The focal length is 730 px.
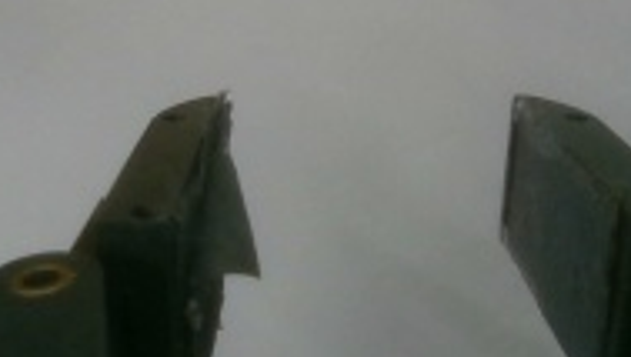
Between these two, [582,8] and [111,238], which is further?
[582,8]

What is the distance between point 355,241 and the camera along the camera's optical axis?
0.16 meters

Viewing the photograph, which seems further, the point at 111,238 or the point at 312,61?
the point at 312,61

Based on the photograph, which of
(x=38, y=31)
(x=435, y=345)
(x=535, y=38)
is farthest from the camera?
(x=38, y=31)

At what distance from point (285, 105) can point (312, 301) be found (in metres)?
0.05

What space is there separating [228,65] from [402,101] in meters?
0.04

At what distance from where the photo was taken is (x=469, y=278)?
0.15 m

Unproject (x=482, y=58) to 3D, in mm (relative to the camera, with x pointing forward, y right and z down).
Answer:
(171, 40, -29)

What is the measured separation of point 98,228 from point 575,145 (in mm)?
56

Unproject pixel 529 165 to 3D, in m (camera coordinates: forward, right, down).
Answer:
(0.097, 0.029, -0.002)

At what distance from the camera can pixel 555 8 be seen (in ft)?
0.57

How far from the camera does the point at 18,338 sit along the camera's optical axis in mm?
64

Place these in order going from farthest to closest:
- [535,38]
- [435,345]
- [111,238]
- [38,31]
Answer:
1. [38,31]
2. [535,38]
3. [435,345]
4. [111,238]

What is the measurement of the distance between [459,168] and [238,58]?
61mm

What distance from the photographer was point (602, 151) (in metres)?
0.09

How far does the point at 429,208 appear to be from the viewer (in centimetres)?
16.0

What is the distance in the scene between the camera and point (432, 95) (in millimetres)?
169

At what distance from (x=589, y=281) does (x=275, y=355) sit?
0.280 feet

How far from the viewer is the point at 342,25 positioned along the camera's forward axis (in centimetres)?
17.9

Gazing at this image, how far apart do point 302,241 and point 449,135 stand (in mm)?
41

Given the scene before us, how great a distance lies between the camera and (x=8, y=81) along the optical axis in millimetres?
186

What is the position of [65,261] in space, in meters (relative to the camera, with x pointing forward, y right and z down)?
(0.074, -0.025, 0.008)

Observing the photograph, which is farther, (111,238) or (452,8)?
(452,8)
